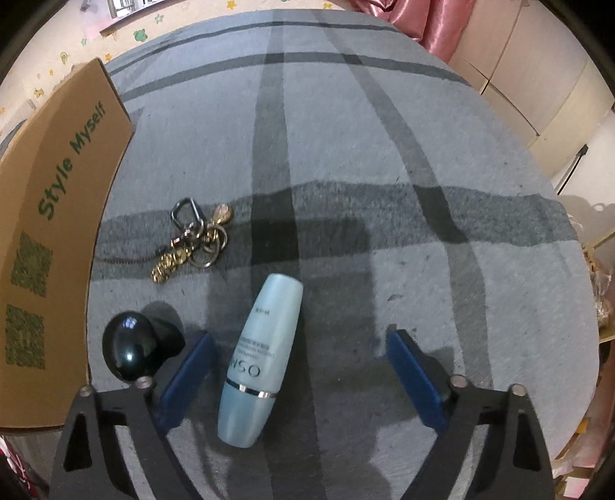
Order point (153, 433) and point (456, 349) by distance to the camera: which is closest? Answer: point (153, 433)
which is deeper point (277, 255) or point (250, 445) Answer: point (277, 255)
Camera-to-point (235, 191) range (centimeters)? No need to be exact. Digits only. Answer: 15
From where the camera sits, does point (303, 248) lie nearer than point (130, 128)? Yes or no? Answer: yes
